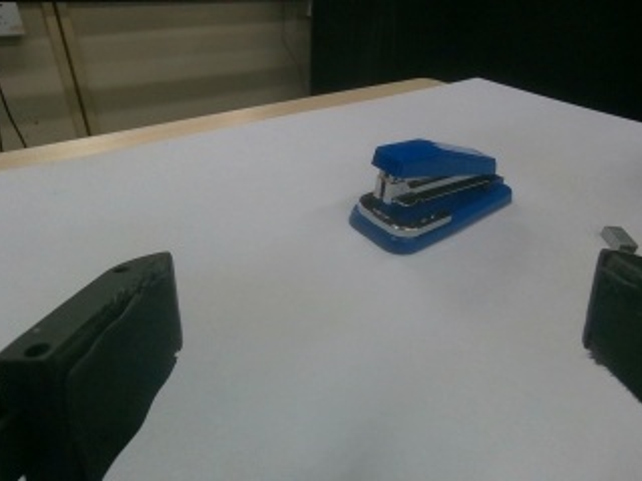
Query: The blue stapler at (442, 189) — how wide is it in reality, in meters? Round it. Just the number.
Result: 0.07
